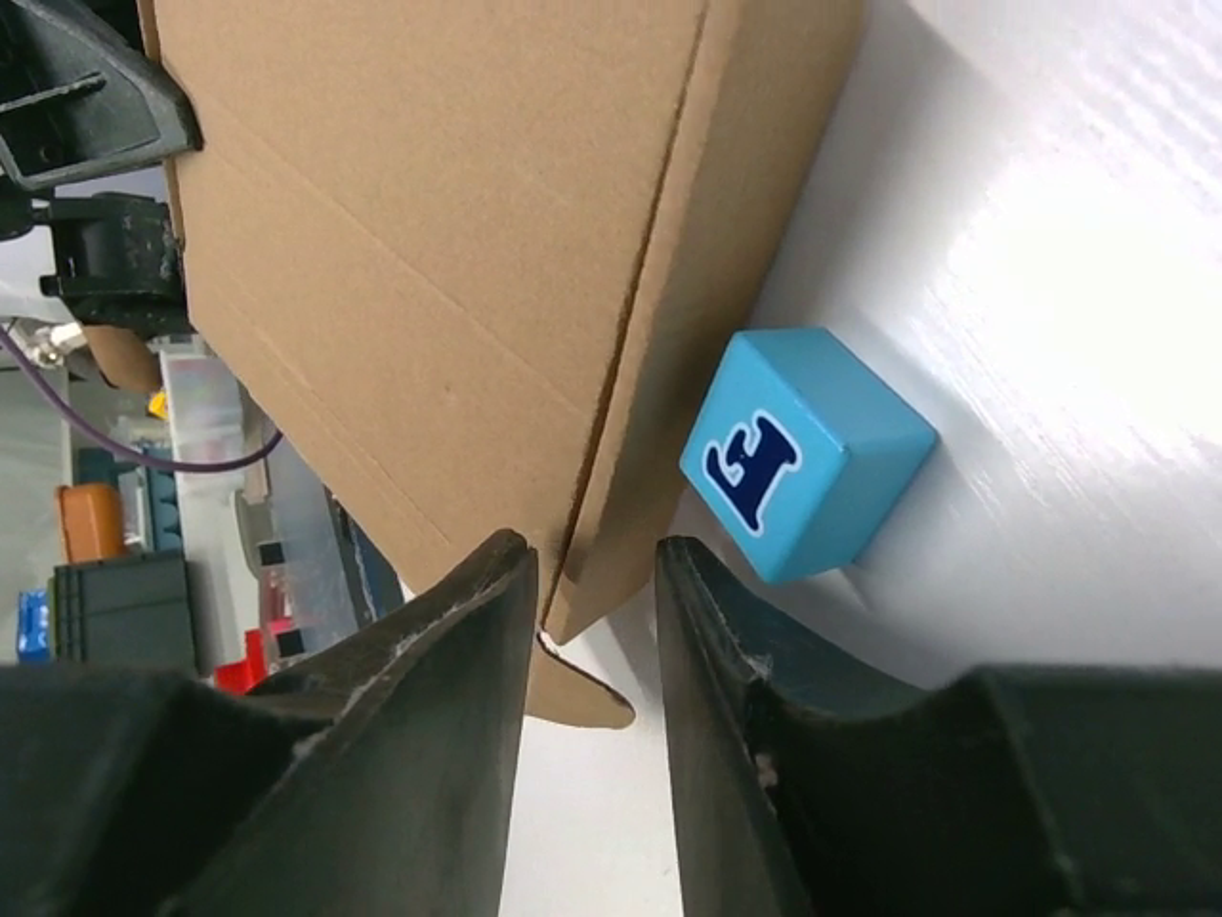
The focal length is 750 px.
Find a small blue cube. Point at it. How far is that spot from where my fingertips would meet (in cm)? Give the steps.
Where the fingertips would meet: pixel (593, 547), depth ≈ 14.9 cm
Small blue cube: pixel (804, 449), depth ≈ 10.7 cm
Forward = object depth − fingertip depth = 10.7 − 14.9 = -4.2 cm
Right of the fingertips ≈ 3.1 cm
Down from the fingertips ≈ -1.9 cm
Distance = √(forward² + right² + down²) = √((-4.2)² + 3.1² + (-1.9)²) = 5.6 cm
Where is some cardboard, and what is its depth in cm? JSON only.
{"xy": [482, 230], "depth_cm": 14.0}
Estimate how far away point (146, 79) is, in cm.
21.6
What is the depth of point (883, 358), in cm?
11.7
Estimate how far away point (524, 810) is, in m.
0.286
